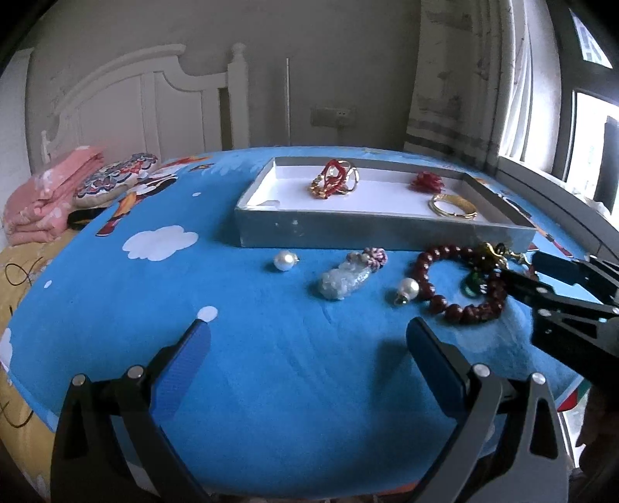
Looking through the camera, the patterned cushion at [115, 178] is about 55.3 centimeters away.
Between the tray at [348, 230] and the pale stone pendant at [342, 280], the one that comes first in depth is the pale stone pendant.
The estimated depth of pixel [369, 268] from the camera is 15.0 centimeters.
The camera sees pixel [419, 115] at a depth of 65.9 centimeters.
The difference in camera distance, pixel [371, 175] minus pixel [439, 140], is -33.3 centimeters.
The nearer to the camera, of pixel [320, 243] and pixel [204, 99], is pixel [320, 243].
